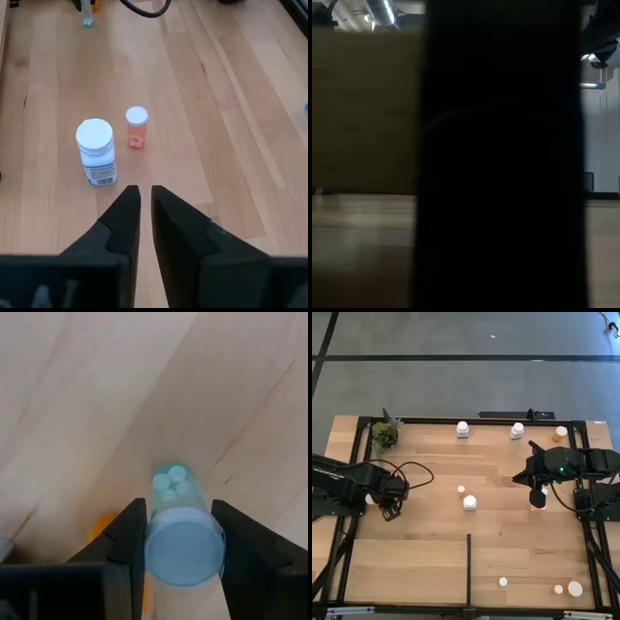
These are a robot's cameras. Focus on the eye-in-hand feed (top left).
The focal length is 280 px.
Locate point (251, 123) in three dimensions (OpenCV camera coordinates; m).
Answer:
(0.135, -0.043, 0.410)

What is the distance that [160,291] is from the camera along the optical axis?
292 mm

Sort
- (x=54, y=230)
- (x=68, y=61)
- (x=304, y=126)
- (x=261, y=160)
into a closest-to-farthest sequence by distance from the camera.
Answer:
(x=54, y=230) → (x=261, y=160) → (x=304, y=126) → (x=68, y=61)

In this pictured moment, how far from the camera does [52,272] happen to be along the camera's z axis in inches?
1.31

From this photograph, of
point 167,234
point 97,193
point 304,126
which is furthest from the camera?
point 304,126

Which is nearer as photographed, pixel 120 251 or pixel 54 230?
pixel 120 251

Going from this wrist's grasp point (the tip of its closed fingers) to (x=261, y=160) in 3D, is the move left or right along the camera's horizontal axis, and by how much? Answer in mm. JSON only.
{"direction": "right", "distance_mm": 141}

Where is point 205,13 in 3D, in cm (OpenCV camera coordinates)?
(9.5, -26.7, 53.8)

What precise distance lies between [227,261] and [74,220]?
0.956 ft

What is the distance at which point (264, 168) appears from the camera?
0.374 meters

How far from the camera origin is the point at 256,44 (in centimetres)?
49.7

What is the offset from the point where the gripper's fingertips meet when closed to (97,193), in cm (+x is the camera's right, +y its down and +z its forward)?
(-6.7, 3.1, 23.2)

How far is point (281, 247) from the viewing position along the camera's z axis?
0.325 metres

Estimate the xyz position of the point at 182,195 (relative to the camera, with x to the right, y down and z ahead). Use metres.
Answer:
(0.034, 0.051, 0.347)

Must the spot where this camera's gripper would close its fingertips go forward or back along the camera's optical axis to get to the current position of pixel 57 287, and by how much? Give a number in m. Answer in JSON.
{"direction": "back", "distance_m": 0.076}

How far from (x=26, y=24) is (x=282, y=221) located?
1.769ft

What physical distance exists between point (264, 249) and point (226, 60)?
29.9cm

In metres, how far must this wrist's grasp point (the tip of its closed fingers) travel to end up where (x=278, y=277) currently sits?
0.075

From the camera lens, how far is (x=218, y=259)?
0.194 ft

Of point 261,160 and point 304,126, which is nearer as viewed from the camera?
point 261,160

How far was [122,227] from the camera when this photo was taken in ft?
0.233

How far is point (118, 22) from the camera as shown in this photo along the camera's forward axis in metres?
0.515

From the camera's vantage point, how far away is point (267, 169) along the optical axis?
373 mm

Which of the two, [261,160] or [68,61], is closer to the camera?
[261,160]

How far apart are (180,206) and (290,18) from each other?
575 millimetres

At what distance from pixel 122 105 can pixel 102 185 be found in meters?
0.135

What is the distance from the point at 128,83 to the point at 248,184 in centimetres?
23.0
